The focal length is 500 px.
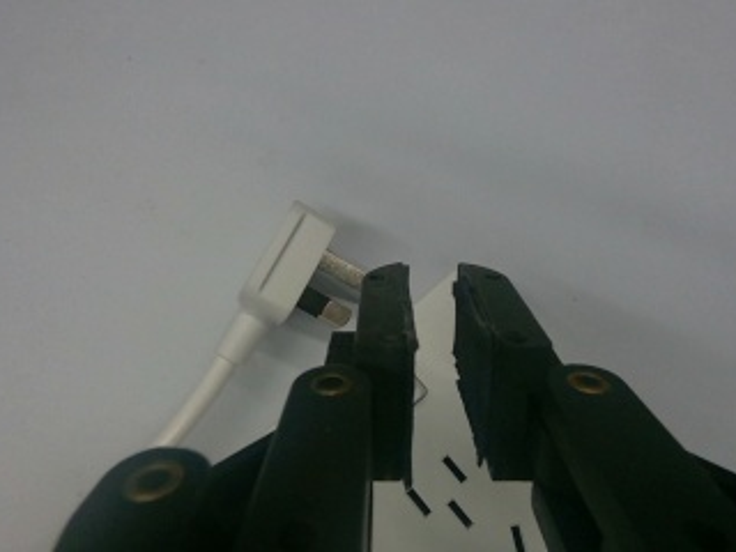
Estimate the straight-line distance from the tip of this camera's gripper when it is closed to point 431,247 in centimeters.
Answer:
7.0

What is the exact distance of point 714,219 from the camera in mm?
166

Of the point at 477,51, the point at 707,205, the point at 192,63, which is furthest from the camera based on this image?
the point at 192,63

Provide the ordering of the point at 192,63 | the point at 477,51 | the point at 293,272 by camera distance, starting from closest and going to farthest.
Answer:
the point at 293,272, the point at 477,51, the point at 192,63

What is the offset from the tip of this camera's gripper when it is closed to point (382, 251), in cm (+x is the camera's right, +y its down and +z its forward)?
(-0.8, -1.5, 6.9)

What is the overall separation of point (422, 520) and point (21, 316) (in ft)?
0.549

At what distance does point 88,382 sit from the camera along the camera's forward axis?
0.595ft

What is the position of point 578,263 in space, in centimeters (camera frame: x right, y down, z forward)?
(7.2, -0.4, 16.8)

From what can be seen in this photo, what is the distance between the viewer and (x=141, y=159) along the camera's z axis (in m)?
0.212

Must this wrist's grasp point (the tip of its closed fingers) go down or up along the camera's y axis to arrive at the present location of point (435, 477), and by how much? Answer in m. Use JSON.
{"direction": "down", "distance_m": 0.047}

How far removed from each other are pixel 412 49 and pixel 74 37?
0.163 meters

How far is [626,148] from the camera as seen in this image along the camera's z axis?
180 millimetres

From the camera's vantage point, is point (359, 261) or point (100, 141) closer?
point (359, 261)

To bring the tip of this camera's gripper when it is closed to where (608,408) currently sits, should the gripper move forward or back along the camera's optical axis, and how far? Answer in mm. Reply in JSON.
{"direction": "back", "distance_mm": 51}

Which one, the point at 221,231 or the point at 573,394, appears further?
the point at 221,231

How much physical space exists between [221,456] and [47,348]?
0.266 ft

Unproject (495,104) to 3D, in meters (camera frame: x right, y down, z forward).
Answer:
(0.051, -0.068, 0.195)

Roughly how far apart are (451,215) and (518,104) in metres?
0.054

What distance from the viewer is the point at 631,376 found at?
0.505ft

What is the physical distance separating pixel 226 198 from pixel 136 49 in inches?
3.82

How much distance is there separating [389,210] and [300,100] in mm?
66

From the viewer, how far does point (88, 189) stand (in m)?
0.211

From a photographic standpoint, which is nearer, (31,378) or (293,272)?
(293,272)

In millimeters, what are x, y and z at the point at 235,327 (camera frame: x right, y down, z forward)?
(-40, 16, 155)

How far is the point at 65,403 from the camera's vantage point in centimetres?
18.0

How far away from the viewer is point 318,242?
0.150m

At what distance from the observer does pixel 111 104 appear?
0.737ft
